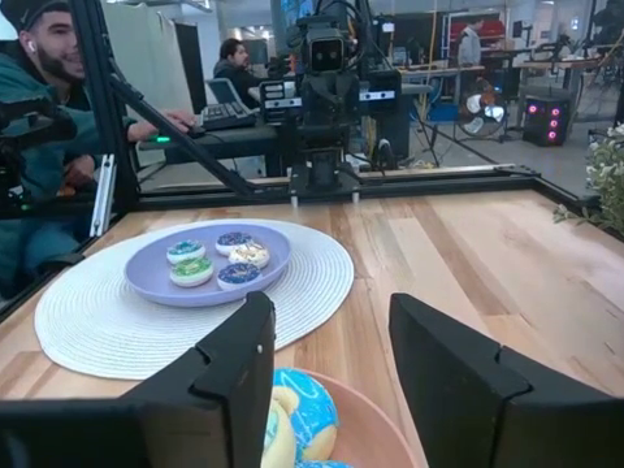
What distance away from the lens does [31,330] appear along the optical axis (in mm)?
410

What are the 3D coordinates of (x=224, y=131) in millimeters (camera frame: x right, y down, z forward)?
(-234, -271, 1117)

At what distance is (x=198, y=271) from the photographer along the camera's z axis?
49.3 centimetres

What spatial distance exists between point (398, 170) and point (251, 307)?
0.770 m

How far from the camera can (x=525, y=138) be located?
3.737 metres

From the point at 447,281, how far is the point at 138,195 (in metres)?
0.564

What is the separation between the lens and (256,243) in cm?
53.9

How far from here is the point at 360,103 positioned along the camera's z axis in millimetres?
563

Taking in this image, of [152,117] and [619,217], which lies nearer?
[619,217]

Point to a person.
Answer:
(14, 81)

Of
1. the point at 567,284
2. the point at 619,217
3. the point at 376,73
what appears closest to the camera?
the point at 619,217

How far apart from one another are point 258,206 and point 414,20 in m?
3.428

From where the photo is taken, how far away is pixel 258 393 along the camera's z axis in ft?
0.262

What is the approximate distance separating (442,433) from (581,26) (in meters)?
4.370

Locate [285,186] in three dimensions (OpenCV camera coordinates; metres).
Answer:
(-0.051, -0.088, 0.790)

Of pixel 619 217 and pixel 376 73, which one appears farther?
pixel 376 73

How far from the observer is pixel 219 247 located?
0.534m

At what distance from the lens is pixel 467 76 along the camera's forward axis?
3.693 meters
